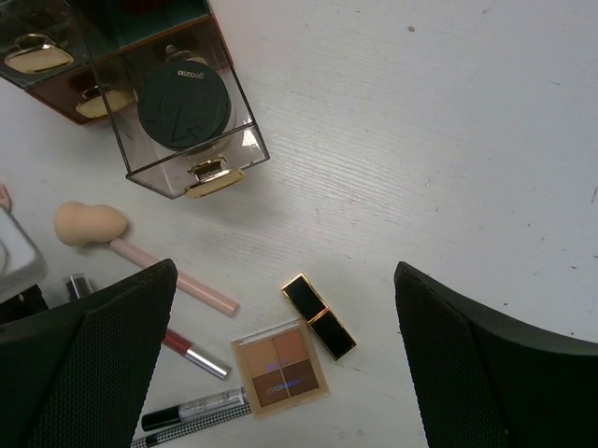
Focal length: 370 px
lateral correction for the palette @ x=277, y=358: left
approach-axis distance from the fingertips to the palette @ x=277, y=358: 1.2 inches
